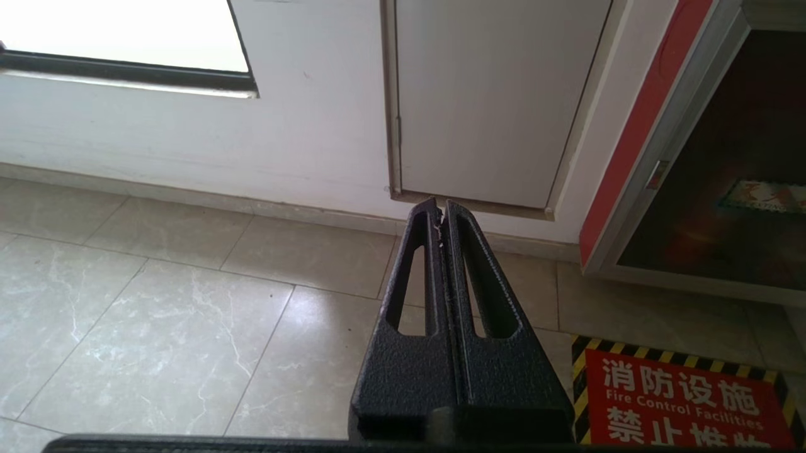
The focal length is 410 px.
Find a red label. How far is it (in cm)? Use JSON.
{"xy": [662, 403], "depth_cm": 112.6}
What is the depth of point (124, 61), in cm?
133.3
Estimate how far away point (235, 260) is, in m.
1.47
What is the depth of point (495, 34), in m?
1.01
